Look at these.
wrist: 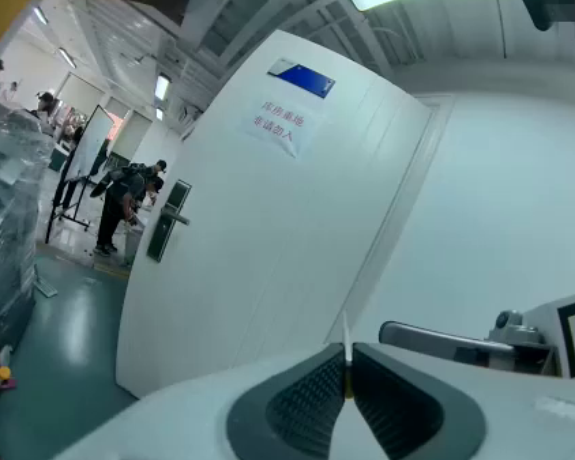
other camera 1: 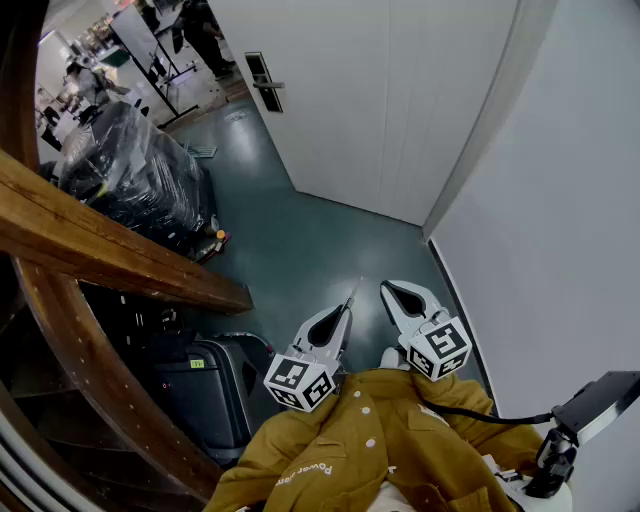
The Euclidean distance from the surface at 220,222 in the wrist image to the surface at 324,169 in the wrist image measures 456 mm.
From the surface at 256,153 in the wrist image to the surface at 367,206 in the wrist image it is 487 mm.
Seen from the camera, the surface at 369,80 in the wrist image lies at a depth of 794 mm.
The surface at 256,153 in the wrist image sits 812 mm from the camera.
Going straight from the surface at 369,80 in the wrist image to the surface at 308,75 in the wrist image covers 282 mm.
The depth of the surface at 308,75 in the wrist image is 810 mm.
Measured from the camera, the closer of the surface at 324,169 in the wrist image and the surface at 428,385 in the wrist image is the surface at 428,385 in the wrist image.
